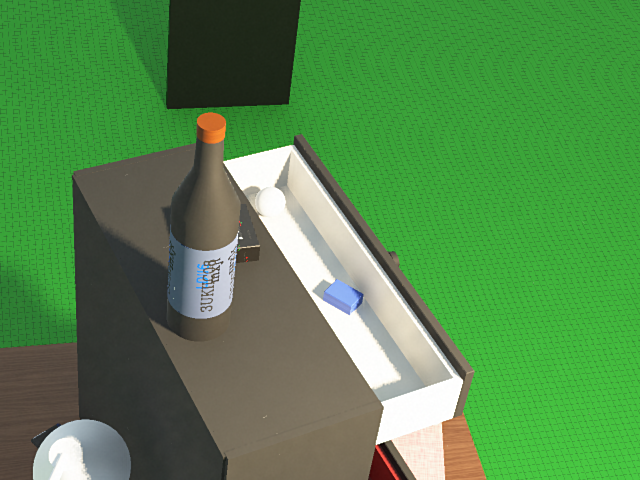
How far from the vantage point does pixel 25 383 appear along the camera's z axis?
2.12 metres

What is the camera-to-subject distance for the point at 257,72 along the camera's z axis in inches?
152.86

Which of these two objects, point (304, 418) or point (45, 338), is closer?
point (304, 418)

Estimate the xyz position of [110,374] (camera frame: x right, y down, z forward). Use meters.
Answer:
(-0.289, 0.185, 1.811)

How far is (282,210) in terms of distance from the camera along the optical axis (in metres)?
1.84

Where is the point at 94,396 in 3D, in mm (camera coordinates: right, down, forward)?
(-333, 231, 1939)

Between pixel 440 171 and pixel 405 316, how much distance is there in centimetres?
222.1

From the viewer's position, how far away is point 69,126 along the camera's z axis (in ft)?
12.51

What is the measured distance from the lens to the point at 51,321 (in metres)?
3.27

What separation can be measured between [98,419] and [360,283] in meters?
0.48

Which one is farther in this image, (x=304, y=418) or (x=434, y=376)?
(x=434, y=376)

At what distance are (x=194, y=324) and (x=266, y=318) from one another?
0.328ft

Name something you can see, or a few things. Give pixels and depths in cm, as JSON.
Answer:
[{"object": "bottle", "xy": [203, 240], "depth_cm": 142.8}]

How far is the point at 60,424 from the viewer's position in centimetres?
206.3

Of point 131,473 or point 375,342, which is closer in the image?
point 375,342

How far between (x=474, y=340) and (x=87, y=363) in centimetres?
163.0

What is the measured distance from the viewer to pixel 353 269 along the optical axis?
176.8 cm

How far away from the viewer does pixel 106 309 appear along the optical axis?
5.706ft
